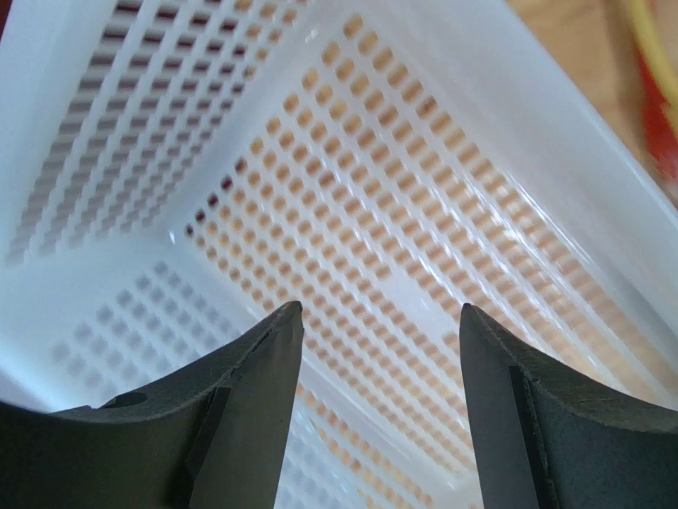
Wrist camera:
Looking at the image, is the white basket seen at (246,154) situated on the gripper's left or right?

left

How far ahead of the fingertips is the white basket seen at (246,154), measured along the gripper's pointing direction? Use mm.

123

